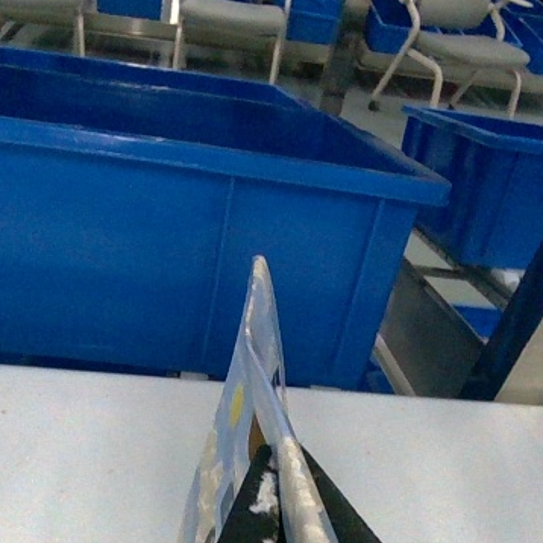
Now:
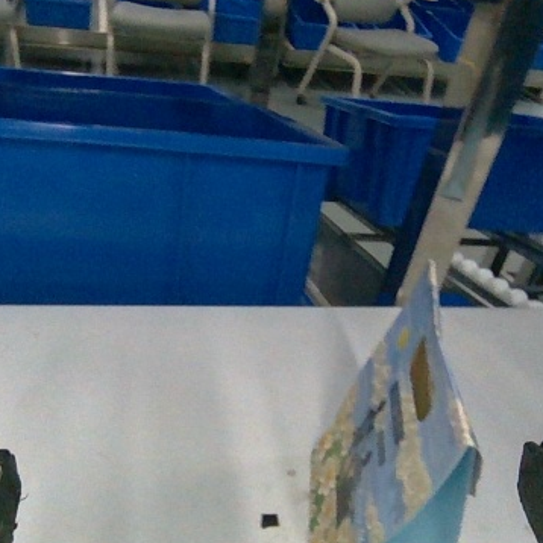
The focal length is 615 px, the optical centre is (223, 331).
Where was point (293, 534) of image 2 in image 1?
out of view
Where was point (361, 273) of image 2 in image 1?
[443, 335]
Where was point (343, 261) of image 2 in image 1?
[420, 316]
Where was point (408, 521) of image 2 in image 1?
out of view
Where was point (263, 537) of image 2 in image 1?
out of view
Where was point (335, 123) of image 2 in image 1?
[417, 138]
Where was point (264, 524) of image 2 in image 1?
out of view
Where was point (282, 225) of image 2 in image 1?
[352, 276]
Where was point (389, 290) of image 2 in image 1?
[486, 375]
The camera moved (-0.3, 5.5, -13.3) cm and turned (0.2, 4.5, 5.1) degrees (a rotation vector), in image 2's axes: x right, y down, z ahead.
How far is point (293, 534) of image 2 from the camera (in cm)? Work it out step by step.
Match in image 1: out of view, so can't triangulate
Estimated depth ≈ 35.1 cm
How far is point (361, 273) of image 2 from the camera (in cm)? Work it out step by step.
Match in image 1: (443, 335)
Lens distortion: small
Without the rotation = (443, 335) rotated by (-0.2, -4.5, -5.1) degrees = (390, 320)
Shift in y = 320 - 273 = 47 px
Pixels from centre = 320 - 331 = -11 px
Depth = (focal length × move down - pixels from centre × move ahead) / shift = (615 × 5.5 - (-11) × (-13.3)) / 47 = (3382.5 - 146.3) / 47 = 3236.2 / 47 = 68.9 cm
